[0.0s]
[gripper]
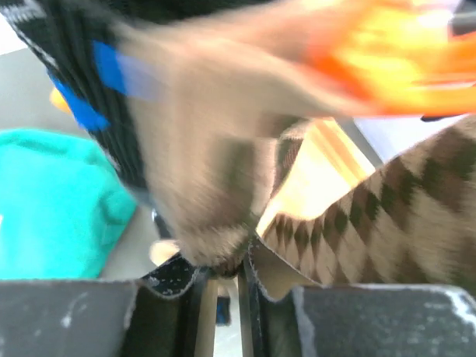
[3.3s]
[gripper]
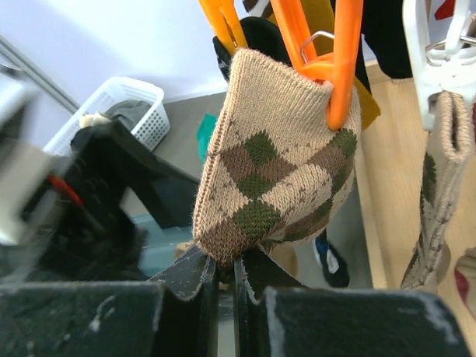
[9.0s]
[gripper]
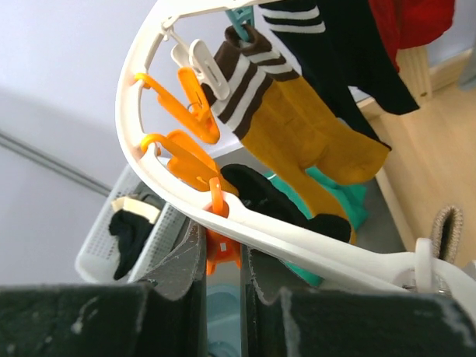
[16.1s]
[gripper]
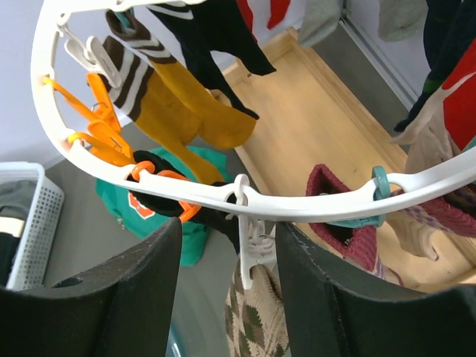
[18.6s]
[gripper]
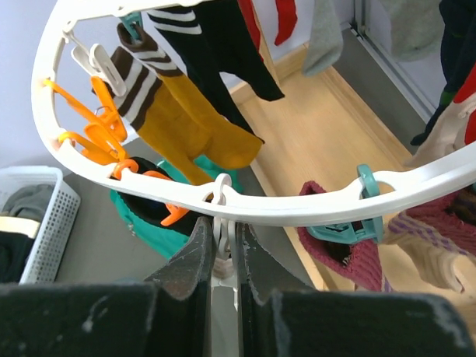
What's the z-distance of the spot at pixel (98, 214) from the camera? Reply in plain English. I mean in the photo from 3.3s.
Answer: The spot at pixel (98, 214) sits 18.4 centimeters from the camera.
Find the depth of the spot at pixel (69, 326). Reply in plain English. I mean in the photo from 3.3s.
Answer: The distance between the lens and the spot at pixel (69, 326) is 3.1 centimeters.
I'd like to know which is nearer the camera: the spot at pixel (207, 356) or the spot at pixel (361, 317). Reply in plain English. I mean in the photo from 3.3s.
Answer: Of the spot at pixel (207, 356) and the spot at pixel (361, 317), the camera is closer to the spot at pixel (361, 317).
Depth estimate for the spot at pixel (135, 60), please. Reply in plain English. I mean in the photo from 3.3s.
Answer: The spot at pixel (135, 60) has a depth from the camera of 78.7 centimeters.
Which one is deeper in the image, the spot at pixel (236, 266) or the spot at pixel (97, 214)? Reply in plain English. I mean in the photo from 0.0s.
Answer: Comparing the spot at pixel (97, 214) with the spot at pixel (236, 266), the object at greater depth is the spot at pixel (97, 214).
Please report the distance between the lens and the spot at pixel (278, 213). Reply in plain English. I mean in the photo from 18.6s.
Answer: The spot at pixel (278, 213) has a depth from the camera of 12.8 centimeters.
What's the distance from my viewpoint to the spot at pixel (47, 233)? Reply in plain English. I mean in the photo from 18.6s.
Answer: The estimated depth of the spot at pixel (47, 233) from the camera is 64.4 centimeters.
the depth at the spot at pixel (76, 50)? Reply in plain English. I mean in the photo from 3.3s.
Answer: The spot at pixel (76, 50) has a depth from the camera of 79.3 centimeters.
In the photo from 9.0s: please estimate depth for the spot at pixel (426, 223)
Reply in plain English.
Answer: As far as I can tell, the spot at pixel (426, 223) is 47.5 centimeters from the camera.
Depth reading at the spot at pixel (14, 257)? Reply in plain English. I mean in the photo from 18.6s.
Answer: The spot at pixel (14, 257) has a depth from the camera of 65.0 centimeters.
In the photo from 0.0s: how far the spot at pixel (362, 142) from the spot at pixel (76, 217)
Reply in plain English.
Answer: The Euclidean distance from the spot at pixel (362, 142) to the spot at pixel (76, 217) measures 42.4 centimeters.
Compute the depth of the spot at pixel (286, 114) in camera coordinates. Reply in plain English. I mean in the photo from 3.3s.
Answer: Measured from the camera, the spot at pixel (286, 114) is 10.3 centimeters away.
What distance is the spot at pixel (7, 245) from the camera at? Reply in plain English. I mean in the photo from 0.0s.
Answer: The distance from the camera to the spot at pixel (7, 245) comes out to 26.3 centimeters.
